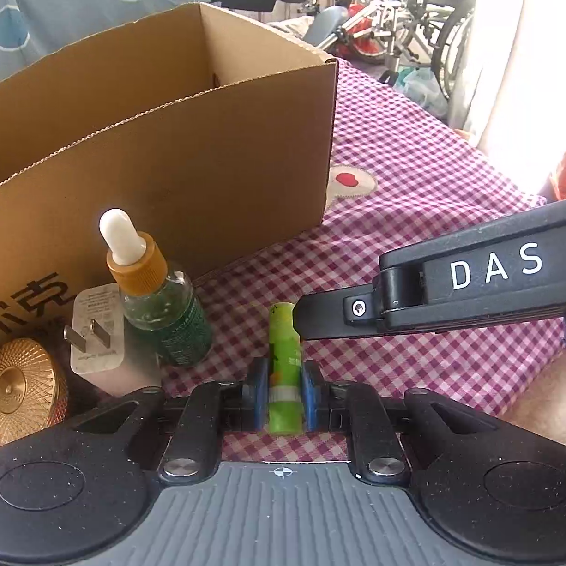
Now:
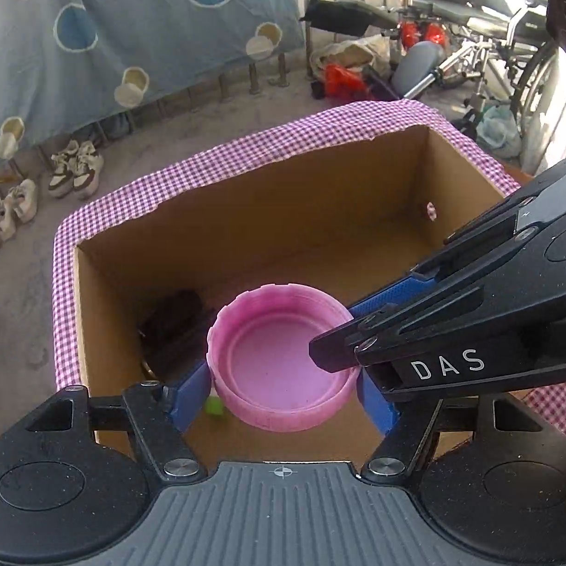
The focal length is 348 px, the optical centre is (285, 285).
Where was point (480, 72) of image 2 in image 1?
[390, 31]
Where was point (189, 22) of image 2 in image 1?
[114, 16]
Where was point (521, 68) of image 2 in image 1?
[439, 28]
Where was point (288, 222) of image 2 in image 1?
[75, 115]
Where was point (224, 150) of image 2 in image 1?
hidden
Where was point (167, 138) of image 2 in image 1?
hidden
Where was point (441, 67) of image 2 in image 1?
[343, 26]
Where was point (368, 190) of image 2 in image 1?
[147, 77]
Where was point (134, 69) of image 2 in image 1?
hidden
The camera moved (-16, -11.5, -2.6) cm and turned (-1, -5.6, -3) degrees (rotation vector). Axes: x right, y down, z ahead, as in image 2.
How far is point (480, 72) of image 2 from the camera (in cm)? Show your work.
Same point in image 1: (390, 31)
Lens distortion: too large to triangulate
Estimated depth ≈ 79.2 cm
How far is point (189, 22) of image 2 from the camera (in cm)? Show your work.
Same point in image 1: (114, 16)
Lens distortion: too large to triangulate
Estimated depth ≈ 97.6 cm
